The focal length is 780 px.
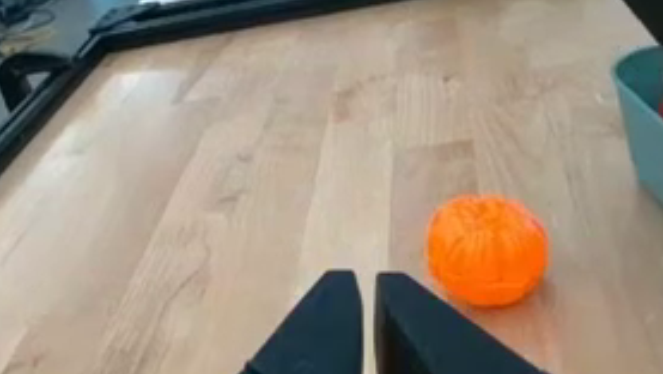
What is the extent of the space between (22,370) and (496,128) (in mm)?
304

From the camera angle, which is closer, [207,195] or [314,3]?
[207,195]

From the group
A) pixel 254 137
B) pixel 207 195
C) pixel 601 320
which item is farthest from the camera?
pixel 254 137

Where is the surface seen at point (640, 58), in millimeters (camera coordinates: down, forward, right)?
(-62, 380, 149)

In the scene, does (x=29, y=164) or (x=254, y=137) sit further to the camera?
(x=29, y=164)

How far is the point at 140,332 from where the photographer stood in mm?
385

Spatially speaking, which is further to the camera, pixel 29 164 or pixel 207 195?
pixel 29 164

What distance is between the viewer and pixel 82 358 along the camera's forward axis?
0.378m

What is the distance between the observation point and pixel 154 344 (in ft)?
1.232

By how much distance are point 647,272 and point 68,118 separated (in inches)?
19.21

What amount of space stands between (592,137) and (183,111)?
0.315 meters

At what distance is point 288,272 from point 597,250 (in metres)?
0.152

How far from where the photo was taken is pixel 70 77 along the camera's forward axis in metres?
0.710

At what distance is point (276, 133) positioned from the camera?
0.547 metres

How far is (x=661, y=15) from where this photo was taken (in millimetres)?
309

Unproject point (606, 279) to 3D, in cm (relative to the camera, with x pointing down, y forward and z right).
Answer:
(4.1, 34.9, 12.2)

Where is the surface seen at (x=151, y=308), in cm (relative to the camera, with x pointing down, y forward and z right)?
(6.3, 40.1, -9.4)

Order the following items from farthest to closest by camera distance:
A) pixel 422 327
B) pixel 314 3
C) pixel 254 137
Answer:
pixel 314 3 > pixel 254 137 > pixel 422 327

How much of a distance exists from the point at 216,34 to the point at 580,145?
42.8 cm

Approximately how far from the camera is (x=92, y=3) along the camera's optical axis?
3.871m

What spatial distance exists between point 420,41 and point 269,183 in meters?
0.215

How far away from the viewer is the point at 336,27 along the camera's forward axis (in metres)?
0.705

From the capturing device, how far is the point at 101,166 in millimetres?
561
